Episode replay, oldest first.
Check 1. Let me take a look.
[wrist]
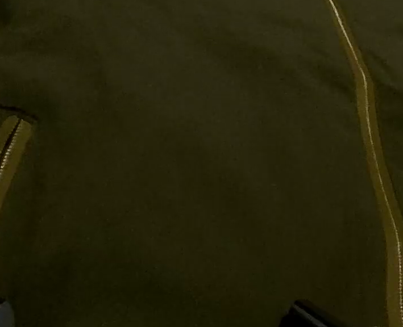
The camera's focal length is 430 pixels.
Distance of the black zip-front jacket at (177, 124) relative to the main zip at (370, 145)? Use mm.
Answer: Roughly 105 mm.
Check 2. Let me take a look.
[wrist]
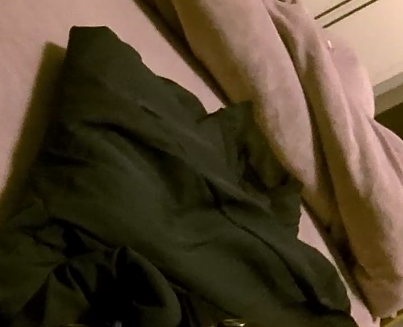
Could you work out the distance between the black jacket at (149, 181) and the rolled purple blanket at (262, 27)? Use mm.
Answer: They're about 402 mm apart.
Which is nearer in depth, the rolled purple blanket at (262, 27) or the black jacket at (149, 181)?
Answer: Closer: the black jacket
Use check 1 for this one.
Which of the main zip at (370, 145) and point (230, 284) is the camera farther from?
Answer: The main zip at (370, 145), by depth.
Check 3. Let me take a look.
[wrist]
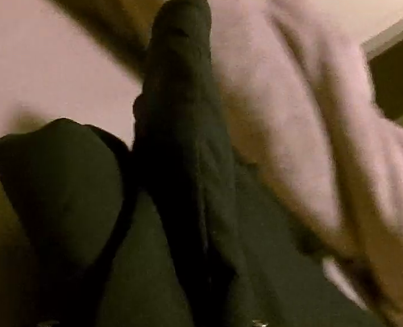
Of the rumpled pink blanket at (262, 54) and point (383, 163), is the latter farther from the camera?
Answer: yes
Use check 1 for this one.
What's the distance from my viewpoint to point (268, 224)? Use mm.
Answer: About 165 mm.
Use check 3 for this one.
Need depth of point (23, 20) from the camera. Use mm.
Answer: It's about 331 mm away.
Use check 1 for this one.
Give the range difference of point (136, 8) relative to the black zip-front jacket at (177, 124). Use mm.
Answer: Roughly 56 mm farther from the camera.
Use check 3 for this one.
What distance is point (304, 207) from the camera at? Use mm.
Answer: Maybe 507 mm.
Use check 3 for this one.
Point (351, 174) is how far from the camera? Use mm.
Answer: Maybe 510 mm.
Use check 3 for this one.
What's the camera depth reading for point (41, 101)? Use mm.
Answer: The camera is 295 mm from point (41, 101).
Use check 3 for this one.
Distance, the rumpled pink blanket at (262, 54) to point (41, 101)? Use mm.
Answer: I get 241 mm.
